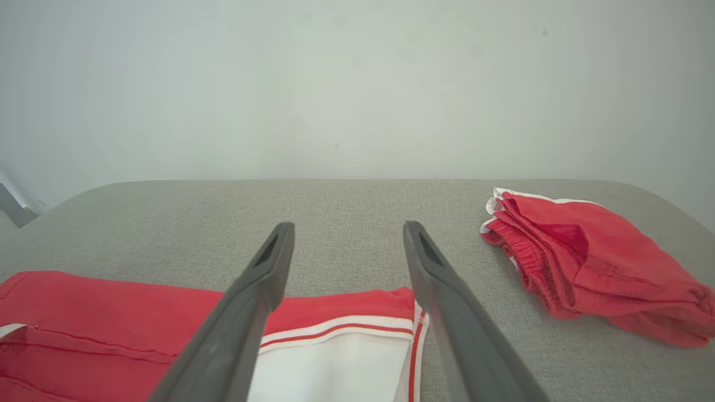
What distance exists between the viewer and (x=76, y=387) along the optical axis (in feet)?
0.651

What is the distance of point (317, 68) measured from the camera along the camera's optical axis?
0.530m

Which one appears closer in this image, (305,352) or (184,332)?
(305,352)

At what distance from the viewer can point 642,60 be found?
45.3 cm

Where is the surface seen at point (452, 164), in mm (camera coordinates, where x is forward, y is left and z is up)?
(604, -211, 79)

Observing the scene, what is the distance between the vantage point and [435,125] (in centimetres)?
56.1

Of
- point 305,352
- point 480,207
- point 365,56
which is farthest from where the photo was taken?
point 365,56

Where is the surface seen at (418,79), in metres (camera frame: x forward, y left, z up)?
(0.519, -0.116, 0.230)

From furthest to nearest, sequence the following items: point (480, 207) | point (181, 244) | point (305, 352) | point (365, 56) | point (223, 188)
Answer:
point (365, 56)
point (223, 188)
point (480, 207)
point (181, 244)
point (305, 352)

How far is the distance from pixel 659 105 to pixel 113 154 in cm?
123.0

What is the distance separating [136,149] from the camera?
68.3 cm

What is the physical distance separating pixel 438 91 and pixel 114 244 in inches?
22.33

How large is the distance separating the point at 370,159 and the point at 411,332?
18.26 inches

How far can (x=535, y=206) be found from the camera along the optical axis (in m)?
0.269

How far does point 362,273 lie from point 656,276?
0.739ft

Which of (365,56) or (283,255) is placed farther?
(365,56)

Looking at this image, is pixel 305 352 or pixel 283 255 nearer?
pixel 283 255

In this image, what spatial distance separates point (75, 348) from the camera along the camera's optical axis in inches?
8.59

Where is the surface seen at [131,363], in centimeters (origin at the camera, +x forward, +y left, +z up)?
(21.1, 18.0, -13.0)

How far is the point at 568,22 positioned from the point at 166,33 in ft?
2.405

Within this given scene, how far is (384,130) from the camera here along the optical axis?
0.581 m

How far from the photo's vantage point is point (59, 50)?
1.857 ft

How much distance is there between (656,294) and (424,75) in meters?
0.456
